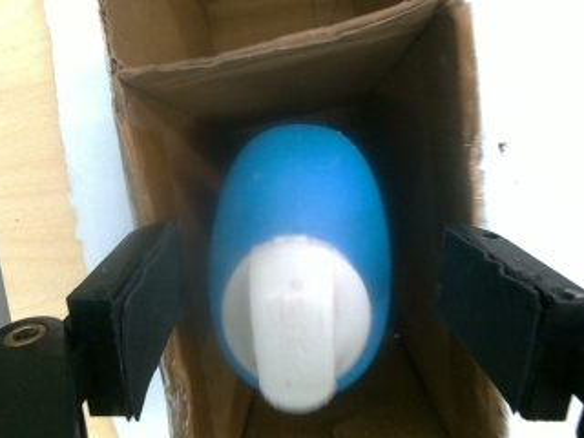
Could you work out the distance between the surface at (488,79) and the surface at (566,150)?
A. 10.4cm
B. 6.9cm
B.
How far from the surface at (499,203) is the surface at (83,334)?
A. 206.2cm
B. 53.2cm
C. 104.8cm
D. 27.1cm
D.
What's the depth to the surface at (566,150)?
A. 48.1cm
B. 26.7cm
B.
